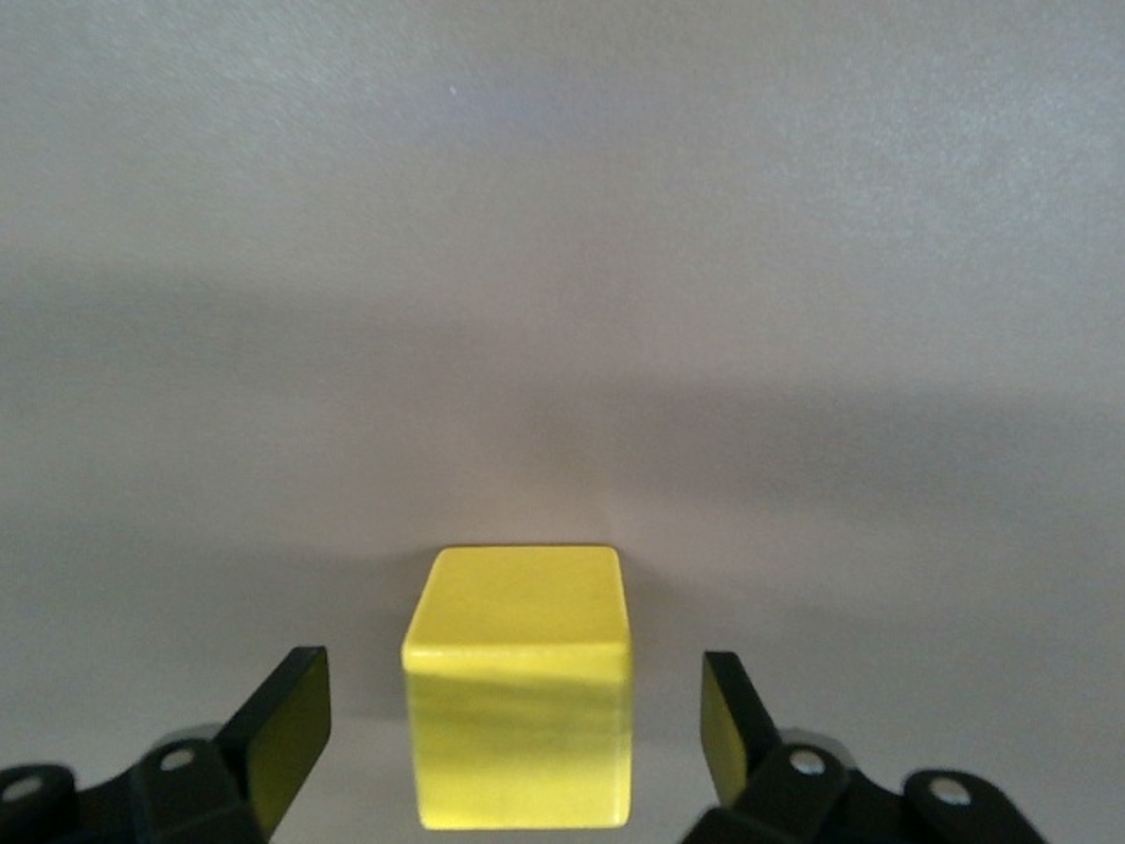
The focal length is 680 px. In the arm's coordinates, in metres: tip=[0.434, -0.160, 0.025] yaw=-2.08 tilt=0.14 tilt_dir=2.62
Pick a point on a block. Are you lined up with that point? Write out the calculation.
Block: at (521, 686)
Spot straight below the gripper: (522, 672)
Offset right in the picture ≈ 0.000 m
Offset up in the picture ≈ 0.004 m
Picture right, in the arm's axes = (cos(yaw), sin(yaw)) = (cos(-2.08), sin(-2.08)) = (-0.487, -0.873)
Picture up, in the arm's axes = (-sin(yaw), cos(yaw)) = (0.873, -0.487)
Move = offset right × picture right + offset up × picture up = 0.000 × (-0.487, -0.873) + 0.004 × (0.873, -0.487) = (0.003, -0.002) m
Goal = tip + move = (0.434, -0.160) + (0.003, -0.002) = (0.437, -0.162) m
Length of the move = √(0.003² + (-0.002)²) = 0.004 m
Lined up (within 0.02 m)? 0.004 < 0.02, so yes
